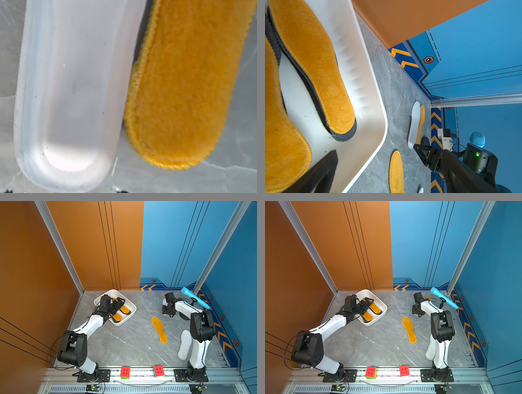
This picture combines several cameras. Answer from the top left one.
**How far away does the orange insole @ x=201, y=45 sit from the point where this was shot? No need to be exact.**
Somewhere near 13 cm.

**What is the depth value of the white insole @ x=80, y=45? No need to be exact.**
I'd estimate 12 cm.

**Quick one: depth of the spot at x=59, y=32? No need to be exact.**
12 cm or so.

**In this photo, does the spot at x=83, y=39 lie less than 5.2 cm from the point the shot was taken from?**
no

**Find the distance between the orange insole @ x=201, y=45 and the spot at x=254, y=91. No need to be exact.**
Estimated: 5 cm.

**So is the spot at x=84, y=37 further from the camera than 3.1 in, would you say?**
yes

